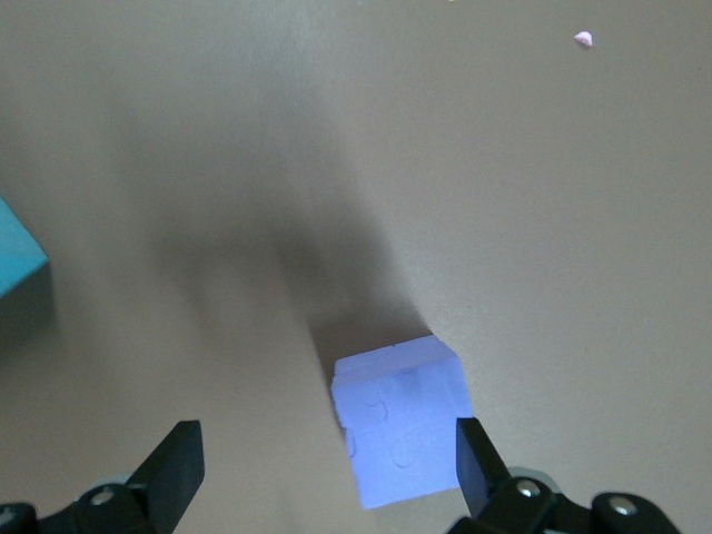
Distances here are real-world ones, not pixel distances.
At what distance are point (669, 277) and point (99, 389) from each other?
33.9cm

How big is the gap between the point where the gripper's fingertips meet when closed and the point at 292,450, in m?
0.10

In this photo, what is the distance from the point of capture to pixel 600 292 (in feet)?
0.83

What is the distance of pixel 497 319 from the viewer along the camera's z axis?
0.25 meters

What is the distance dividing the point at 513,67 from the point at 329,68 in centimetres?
10.8

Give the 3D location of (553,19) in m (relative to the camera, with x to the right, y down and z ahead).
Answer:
(0.116, -0.148, 0.254)

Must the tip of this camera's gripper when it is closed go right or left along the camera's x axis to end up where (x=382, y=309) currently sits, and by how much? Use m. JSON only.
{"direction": "right", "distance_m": 0.024}

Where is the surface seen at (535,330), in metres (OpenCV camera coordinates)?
(0.104, 0.036, 0.251)

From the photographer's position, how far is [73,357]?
0.24 m

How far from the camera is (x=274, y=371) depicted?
0.25 m

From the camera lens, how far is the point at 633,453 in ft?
0.82

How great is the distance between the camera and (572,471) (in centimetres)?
25.0

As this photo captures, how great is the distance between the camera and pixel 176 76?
24.9 cm

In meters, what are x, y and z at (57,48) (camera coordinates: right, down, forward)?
(-0.175, -0.128, 0.248)

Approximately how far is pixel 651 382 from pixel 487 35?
0.23m

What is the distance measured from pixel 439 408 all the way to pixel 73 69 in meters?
0.28

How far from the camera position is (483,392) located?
25.0cm

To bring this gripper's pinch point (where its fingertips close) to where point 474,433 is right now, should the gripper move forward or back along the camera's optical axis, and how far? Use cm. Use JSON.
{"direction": "back", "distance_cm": 2.9}

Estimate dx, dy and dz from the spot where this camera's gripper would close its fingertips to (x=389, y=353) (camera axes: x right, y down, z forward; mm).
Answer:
(28, -15, 67)

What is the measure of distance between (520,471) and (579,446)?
0.124 feet

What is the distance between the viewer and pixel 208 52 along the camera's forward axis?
0.25 metres

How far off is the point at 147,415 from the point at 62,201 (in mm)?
133
